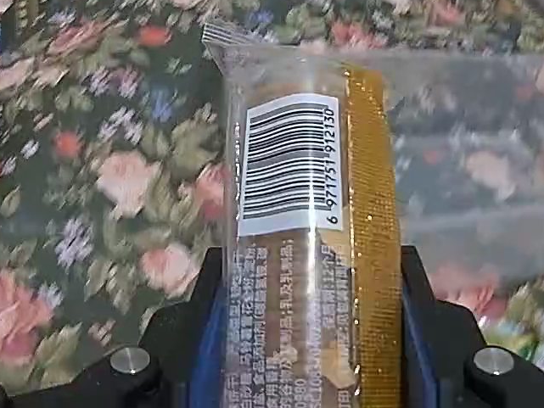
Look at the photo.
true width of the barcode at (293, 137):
0.02 m
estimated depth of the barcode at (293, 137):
0.11 m
